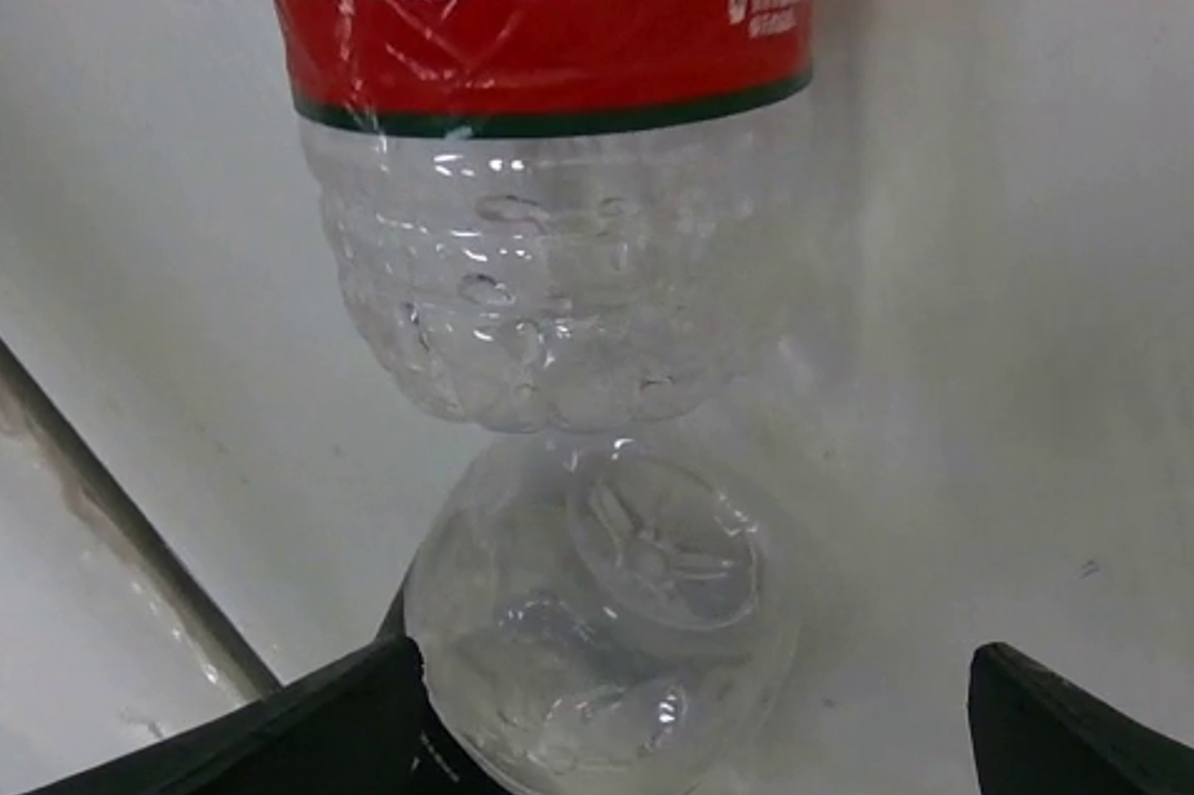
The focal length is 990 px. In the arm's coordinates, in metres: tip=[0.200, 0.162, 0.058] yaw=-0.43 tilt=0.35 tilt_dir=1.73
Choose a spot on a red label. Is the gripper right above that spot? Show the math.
Red label: at (510, 38)
Where the gripper would land: (744, 516)
Error right in the picture ≈ -0.012 m
Error up in the picture ≈ 0.087 m
Picture right, in the arm's axes = (cos(yaw), sin(yaw)) = (cos(-0.43), sin(-0.43)) = (0.909, -0.417)
Picture up, in the arm's axes = (-sin(yaw), cos(yaw)) = (0.417, 0.909)
Move = error right * picture right + error up * picture up = -0.012 * (0.909, -0.417) + 0.087 * (0.417, 0.909) = (0.025, 0.084) m
New position = tip + move = (0.200, 0.162) + (0.025, 0.084) = (0.225, 0.246) m
Length of the move = sqrt(0.025^2 + 0.084^2) = 0.088 m
Lined up (within 0.02 m)? 0.088 >= 0.02, so no
